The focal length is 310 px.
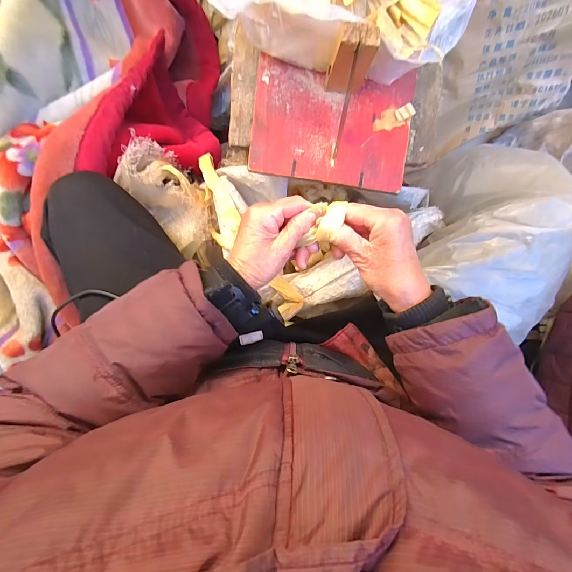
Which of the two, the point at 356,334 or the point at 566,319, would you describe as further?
the point at 566,319

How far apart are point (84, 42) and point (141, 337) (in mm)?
537

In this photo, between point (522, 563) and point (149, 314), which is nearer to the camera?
point (522, 563)

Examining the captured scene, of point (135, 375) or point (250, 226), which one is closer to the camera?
point (135, 375)

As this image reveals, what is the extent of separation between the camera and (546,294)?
36.3 centimetres

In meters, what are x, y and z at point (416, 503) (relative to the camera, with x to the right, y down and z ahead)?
(0.056, 0.093, 0.135)

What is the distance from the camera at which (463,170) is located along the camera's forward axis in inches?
18.74

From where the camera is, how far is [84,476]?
0.430ft

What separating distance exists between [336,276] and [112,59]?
525 millimetres

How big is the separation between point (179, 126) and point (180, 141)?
58mm

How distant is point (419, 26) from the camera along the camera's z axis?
28.6cm

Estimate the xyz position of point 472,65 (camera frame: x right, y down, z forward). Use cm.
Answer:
(31.3, -37.1, 53.0)

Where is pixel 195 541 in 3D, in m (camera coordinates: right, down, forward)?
(-0.034, 0.095, 0.117)

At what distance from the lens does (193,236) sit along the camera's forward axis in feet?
1.518

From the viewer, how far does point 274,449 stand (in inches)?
5.80

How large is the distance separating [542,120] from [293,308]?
0.766 metres

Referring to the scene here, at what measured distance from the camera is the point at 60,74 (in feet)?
1.652

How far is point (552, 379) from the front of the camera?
0.556 meters

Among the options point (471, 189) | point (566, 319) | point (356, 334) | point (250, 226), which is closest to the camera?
point (250, 226)

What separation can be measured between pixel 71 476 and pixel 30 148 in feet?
1.692

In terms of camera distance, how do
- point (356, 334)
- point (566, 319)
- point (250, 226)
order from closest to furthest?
1. point (250, 226)
2. point (356, 334)
3. point (566, 319)

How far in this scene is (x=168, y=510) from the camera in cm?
12.5

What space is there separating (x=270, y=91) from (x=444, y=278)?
28.4cm
